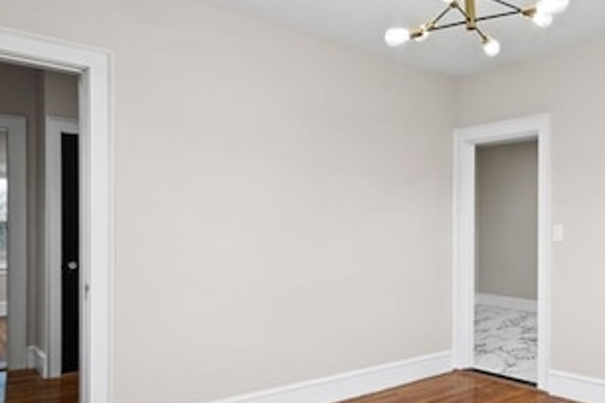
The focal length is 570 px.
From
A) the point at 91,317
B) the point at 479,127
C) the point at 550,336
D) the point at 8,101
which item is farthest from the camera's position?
the point at 8,101

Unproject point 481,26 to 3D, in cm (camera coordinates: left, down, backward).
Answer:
(-125, -122, -383)

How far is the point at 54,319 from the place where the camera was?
5.31 metres

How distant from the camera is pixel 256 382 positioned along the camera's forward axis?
389cm

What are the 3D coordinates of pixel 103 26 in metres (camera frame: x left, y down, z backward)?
(1.06, -0.97, -3.54)

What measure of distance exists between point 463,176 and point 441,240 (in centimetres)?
62

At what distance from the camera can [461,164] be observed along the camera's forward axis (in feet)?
16.5

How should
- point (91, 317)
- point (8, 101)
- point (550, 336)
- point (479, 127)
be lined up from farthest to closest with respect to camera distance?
point (8, 101)
point (479, 127)
point (550, 336)
point (91, 317)

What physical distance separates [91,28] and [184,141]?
0.76 m

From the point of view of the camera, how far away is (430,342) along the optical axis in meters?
4.82

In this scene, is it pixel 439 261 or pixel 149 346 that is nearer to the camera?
pixel 149 346

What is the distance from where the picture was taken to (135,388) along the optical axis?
3.51 m

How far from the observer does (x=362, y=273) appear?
175 inches

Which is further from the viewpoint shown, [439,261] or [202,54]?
[439,261]

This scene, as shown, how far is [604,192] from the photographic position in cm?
378

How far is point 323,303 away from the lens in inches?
166

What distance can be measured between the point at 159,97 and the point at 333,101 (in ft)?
4.18

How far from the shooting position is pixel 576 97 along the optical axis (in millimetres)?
3998

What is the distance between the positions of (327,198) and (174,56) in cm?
138

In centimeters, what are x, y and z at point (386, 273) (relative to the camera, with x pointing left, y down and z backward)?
(-70, 59, -459)

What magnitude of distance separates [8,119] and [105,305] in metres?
2.99

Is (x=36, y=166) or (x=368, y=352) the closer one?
(x=368, y=352)

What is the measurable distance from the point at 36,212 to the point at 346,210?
9.72ft
